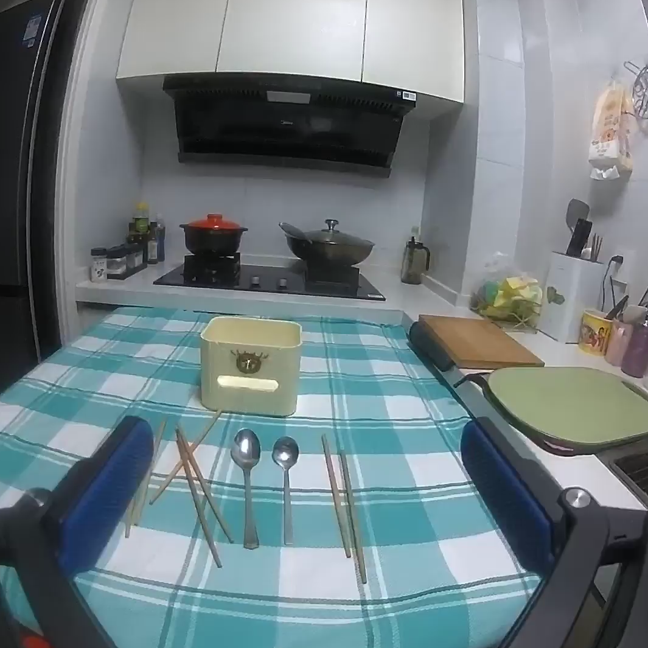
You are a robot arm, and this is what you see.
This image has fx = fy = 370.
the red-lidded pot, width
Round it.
0.2 meters
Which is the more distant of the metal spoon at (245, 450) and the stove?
the stove
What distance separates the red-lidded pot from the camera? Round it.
1.2 meters
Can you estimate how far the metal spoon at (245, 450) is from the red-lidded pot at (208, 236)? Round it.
0.9 meters
